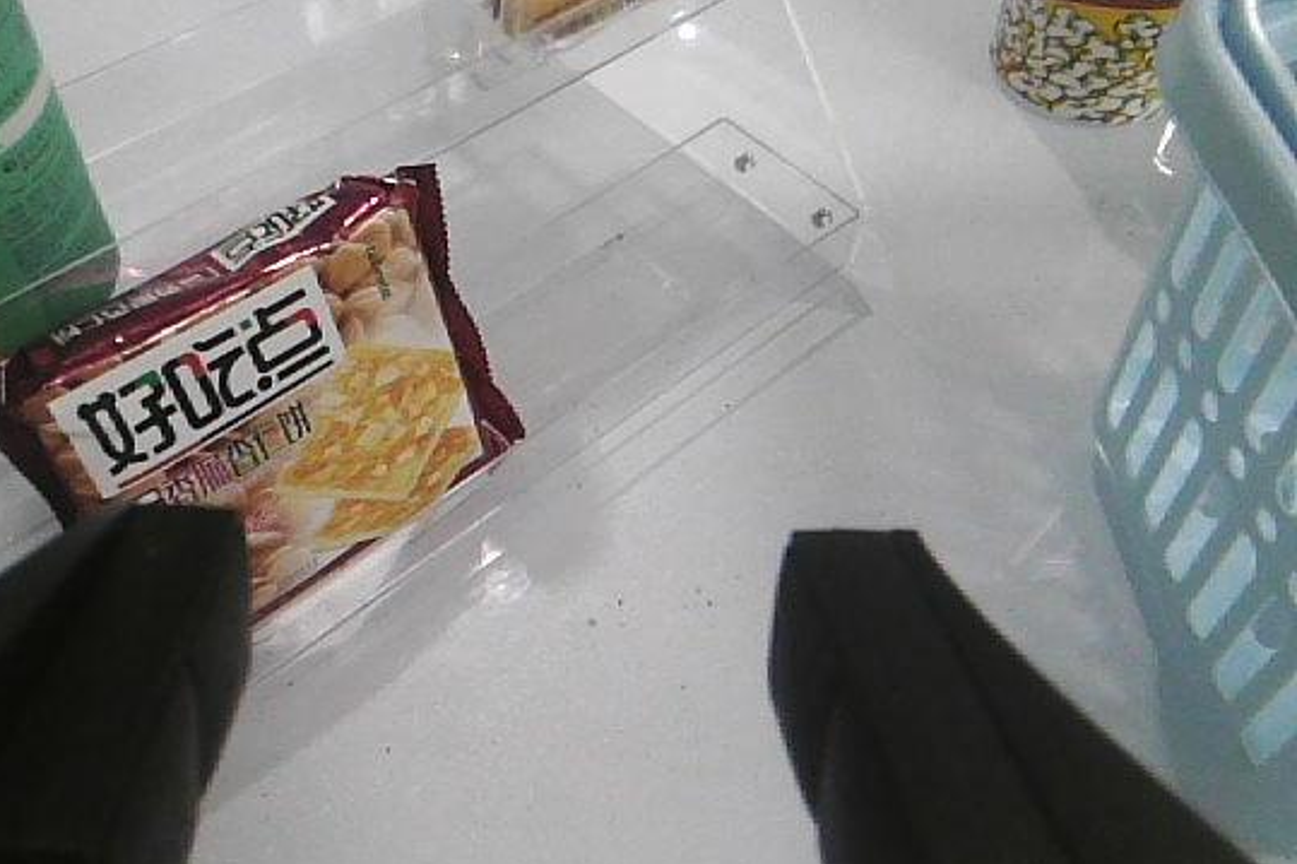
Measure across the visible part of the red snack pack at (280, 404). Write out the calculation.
True size ≈ 13.3 cm
Endpoints: (68, 521), (462, 306)
Size in the image = √((462 - 68)² + (521 - 306)²) = 449 px
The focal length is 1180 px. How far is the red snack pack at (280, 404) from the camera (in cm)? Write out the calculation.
Distance = focal length · true size / size in the image = 1180 · 13.3 / 449 = 35.0 cm
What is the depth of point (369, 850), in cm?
35.3
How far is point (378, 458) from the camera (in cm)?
38.1
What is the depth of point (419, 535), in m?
0.416
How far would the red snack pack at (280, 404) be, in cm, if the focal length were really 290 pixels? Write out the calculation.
Distance = focal length · true size / size in the image = 290 · 13.3 / 449 = 8.6 cm
